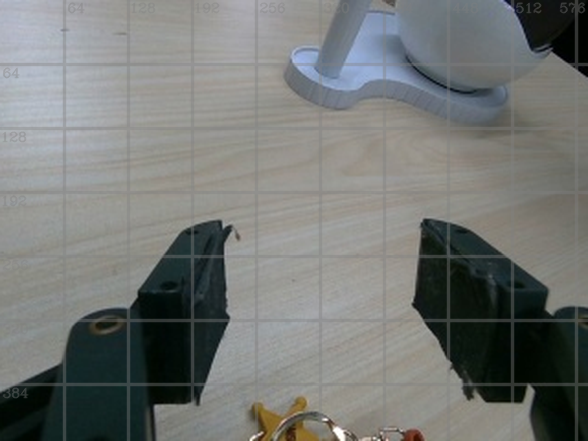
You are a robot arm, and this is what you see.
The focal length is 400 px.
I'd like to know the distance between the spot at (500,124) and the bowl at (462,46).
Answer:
About 103 millimeters
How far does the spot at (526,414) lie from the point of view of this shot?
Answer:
About 178 millimeters
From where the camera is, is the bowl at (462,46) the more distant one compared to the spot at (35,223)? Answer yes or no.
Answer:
Yes
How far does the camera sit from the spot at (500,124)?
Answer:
About 370 millimeters
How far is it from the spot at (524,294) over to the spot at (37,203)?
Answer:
About 177 millimeters
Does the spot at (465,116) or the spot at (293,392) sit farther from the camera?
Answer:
The spot at (465,116)
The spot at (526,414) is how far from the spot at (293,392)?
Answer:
About 110 millimeters
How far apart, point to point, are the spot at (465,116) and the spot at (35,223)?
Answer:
About 324 millimeters
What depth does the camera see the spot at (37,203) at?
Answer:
About 165 millimeters
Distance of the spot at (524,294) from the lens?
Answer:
About 70 millimeters
